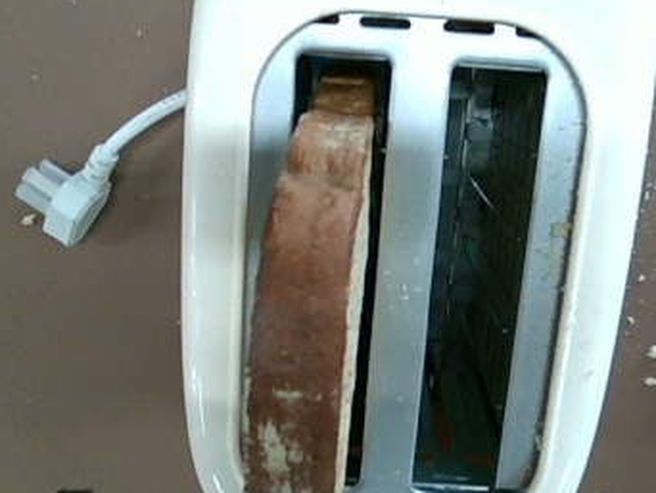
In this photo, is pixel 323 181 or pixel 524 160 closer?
pixel 323 181

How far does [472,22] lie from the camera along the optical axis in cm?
19.1

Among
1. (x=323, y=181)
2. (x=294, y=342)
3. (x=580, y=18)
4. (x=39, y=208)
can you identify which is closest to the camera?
(x=294, y=342)

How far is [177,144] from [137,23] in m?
0.059

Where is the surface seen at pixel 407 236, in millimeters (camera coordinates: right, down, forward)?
(22, -3, 208)

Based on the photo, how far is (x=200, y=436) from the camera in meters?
0.226

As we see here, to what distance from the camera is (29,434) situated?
40.8 cm

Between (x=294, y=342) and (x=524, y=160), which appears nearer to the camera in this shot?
(x=294, y=342)

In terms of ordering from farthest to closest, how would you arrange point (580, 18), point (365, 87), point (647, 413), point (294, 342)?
point (647, 413), point (365, 87), point (580, 18), point (294, 342)

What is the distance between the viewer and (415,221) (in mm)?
207

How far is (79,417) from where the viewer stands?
403 mm

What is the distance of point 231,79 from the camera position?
7.62 inches

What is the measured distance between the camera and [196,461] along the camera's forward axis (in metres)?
0.231

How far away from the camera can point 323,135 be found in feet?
0.561

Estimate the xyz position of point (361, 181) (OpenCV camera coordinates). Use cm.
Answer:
(0.7, -1.4, 15.9)

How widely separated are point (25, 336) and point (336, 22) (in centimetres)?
27.7

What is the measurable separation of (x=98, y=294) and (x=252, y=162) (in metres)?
0.211

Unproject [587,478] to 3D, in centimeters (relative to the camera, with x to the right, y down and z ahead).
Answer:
(14.0, 12.5, 39.8)

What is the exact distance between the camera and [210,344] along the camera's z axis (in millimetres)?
216

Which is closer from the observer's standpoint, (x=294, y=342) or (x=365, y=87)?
(x=294, y=342)

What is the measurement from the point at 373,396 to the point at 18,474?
28.0 centimetres

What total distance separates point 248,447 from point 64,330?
0.901ft

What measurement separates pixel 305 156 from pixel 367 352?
79 millimetres
